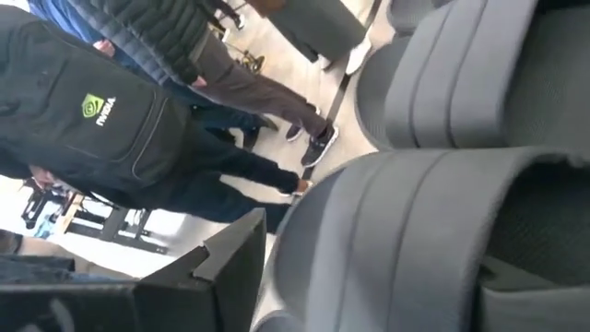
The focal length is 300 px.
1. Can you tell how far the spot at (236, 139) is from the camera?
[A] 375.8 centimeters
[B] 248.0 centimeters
B
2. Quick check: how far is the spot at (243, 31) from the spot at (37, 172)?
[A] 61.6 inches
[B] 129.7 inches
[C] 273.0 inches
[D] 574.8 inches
B
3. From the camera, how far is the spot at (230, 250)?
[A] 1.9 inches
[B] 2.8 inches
B
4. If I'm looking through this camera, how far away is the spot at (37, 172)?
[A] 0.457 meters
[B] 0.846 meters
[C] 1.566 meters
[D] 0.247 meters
B
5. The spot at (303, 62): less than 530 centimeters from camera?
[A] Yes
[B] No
A
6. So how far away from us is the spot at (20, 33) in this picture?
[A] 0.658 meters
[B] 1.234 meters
A
